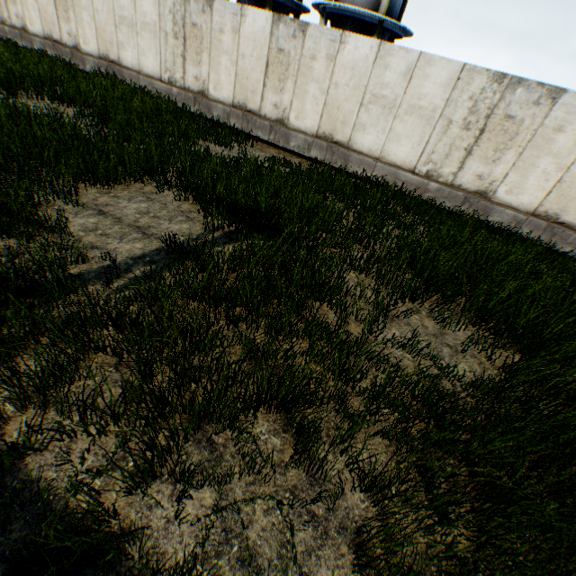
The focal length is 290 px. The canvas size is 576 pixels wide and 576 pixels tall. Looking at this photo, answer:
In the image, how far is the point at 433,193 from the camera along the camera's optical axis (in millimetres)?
9555

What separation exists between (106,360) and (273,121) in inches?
421

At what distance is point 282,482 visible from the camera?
2.41 meters

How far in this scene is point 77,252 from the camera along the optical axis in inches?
158

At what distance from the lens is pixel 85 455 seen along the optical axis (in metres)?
2.14

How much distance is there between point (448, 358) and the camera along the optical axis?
410 cm

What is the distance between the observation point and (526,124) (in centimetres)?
785

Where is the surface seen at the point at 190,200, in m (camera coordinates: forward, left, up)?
(6.09, 2.06, 1.86)

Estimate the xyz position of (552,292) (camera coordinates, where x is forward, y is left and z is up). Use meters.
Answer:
(5.77, -5.30, -0.10)

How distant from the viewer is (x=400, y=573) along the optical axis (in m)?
1.97

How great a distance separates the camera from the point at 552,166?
26.3ft

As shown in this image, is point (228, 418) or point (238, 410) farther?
point (238, 410)

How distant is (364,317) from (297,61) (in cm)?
957

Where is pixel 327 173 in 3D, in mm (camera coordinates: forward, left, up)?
(9375, -1274, 3735)

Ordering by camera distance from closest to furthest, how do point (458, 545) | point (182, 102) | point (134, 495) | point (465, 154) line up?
point (134, 495), point (458, 545), point (465, 154), point (182, 102)

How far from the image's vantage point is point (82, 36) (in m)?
12.9

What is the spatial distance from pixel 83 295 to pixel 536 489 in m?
4.92

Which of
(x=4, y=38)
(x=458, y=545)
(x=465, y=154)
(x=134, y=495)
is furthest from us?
(x=4, y=38)

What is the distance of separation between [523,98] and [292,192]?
6795 millimetres

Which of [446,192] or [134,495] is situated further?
[446,192]

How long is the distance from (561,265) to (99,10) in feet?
62.2

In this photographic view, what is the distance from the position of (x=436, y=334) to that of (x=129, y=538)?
171 inches

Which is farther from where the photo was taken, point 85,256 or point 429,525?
point 85,256
